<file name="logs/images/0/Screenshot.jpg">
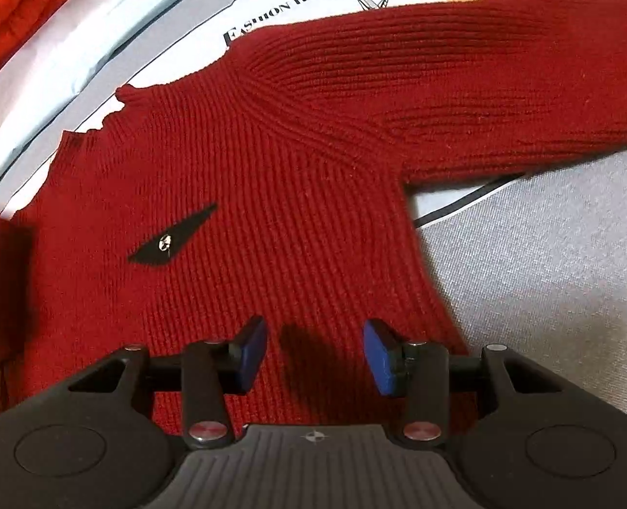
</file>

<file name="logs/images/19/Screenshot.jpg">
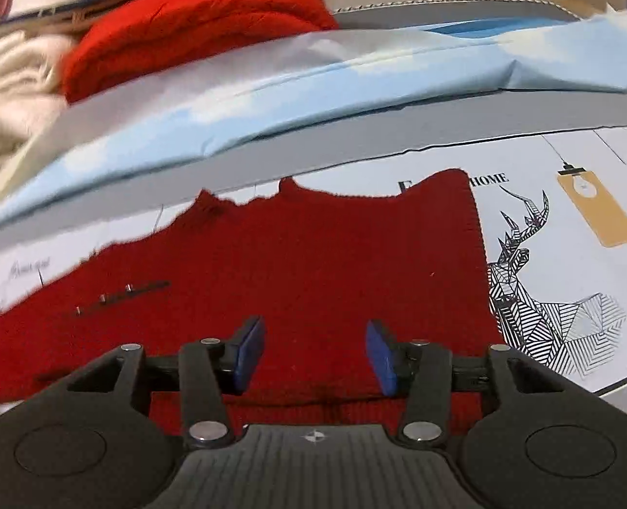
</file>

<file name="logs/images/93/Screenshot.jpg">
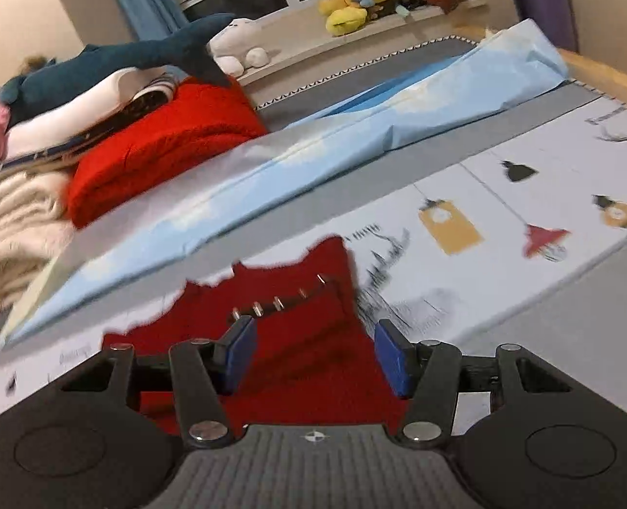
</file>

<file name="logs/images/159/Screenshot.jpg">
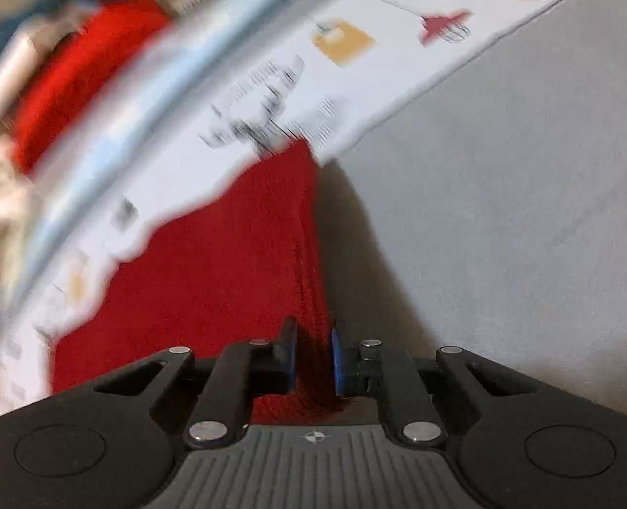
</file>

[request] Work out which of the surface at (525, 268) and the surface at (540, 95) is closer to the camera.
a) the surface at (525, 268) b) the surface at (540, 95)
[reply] a
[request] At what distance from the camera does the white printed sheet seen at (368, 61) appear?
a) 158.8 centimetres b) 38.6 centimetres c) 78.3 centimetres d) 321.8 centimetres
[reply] b
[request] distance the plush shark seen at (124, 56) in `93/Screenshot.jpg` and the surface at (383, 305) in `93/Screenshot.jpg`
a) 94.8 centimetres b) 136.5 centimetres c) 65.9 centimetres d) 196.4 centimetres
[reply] a
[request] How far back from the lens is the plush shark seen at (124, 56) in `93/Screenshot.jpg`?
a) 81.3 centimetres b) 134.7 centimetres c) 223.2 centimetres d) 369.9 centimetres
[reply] a
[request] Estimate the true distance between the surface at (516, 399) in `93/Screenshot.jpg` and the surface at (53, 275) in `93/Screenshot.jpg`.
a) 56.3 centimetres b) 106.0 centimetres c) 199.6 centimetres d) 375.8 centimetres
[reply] b
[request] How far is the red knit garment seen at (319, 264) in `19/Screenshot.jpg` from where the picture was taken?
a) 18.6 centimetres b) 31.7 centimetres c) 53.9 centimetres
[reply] b
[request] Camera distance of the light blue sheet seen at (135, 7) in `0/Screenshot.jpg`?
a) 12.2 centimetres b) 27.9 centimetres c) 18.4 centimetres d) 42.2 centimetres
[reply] d
